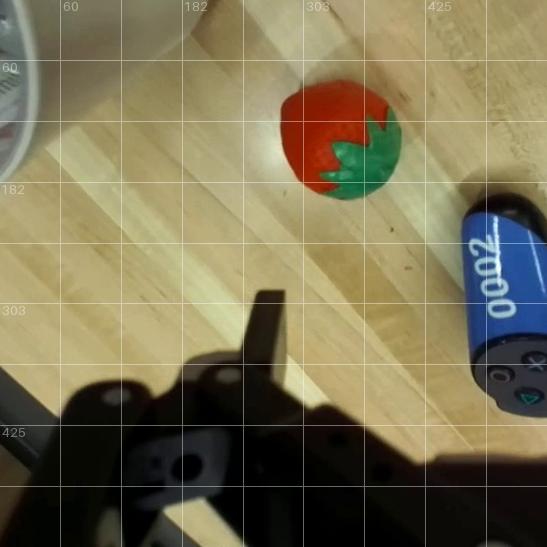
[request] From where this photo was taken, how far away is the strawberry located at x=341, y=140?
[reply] 21.3 cm, roughly.
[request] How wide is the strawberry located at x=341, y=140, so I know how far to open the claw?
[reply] Maybe 4.3 cm.
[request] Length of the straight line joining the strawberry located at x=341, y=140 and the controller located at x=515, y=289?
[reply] They're about 8.6 cm apart.
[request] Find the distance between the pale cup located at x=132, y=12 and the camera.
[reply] 17.4 cm.
